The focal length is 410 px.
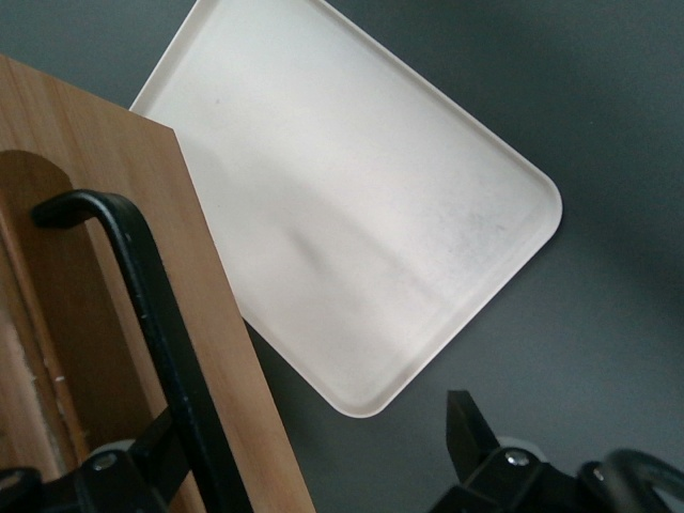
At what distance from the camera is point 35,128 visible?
0.518ft

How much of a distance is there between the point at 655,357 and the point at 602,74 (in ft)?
0.72

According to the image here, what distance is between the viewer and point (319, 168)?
14.61 inches

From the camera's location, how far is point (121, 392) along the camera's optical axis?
0.15 meters

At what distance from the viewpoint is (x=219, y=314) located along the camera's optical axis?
0.704ft

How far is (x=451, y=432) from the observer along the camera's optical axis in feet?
0.43

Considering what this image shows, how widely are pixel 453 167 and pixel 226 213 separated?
216mm

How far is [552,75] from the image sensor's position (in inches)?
12.41

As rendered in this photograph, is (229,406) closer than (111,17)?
Yes

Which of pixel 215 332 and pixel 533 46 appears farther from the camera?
pixel 533 46

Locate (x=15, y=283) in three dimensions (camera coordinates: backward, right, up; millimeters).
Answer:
(-129, -105, -9)

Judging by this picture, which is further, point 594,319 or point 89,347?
point 594,319

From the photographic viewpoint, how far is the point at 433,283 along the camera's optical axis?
1.154 feet

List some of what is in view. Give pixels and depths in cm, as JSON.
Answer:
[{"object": "handle bar", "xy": [151, 310], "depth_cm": 11.7}]

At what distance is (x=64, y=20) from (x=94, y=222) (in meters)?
0.41

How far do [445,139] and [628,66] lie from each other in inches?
5.51

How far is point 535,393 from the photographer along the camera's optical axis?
0.34 meters

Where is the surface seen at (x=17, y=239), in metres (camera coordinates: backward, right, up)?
(-0.132, -0.107, 0.006)
